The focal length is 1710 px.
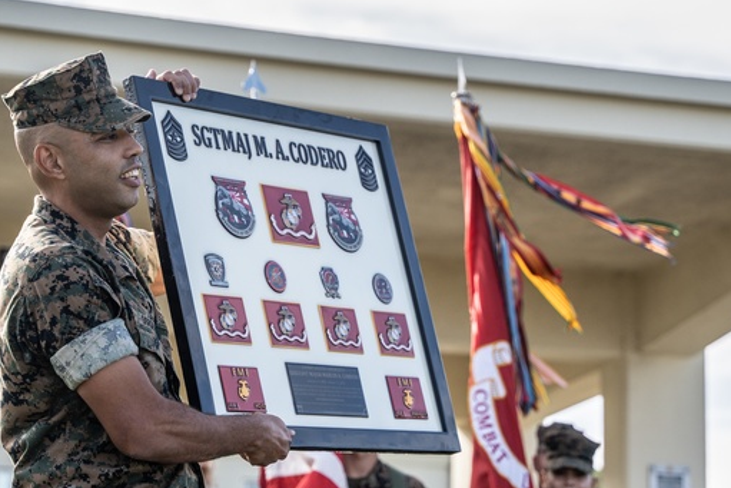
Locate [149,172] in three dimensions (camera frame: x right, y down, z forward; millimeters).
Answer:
(-496, -164, 3932)

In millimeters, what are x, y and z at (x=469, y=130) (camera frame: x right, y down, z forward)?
(478, -517, 7810)

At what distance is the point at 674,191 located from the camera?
1096cm

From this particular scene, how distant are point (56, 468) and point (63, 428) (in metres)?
0.09

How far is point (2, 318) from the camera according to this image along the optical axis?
3.64m

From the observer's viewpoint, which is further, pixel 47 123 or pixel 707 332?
pixel 707 332

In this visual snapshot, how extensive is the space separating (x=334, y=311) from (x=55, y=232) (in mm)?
792

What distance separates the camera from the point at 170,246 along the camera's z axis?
3.85m

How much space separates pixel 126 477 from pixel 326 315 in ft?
2.57

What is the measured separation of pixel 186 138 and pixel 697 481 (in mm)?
9146

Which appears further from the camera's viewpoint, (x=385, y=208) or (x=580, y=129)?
(x=580, y=129)

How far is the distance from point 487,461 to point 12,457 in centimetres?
378

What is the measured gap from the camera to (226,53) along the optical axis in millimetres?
8679

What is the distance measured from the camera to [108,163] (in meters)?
3.73

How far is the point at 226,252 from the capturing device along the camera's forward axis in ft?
13.2

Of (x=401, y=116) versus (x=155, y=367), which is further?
(x=401, y=116)

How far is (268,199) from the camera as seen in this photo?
13.8 ft

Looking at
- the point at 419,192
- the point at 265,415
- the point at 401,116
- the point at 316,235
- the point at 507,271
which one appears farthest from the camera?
the point at 419,192

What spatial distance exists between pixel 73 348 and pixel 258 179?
883mm

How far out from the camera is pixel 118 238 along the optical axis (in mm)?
4137

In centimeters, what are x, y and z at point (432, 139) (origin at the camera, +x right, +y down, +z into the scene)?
(39, -60, 984)

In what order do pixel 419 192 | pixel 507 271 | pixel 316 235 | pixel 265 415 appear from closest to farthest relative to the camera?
pixel 265 415, pixel 316 235, pixel 507 271, pixel 419 192

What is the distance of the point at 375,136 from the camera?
4542 mm
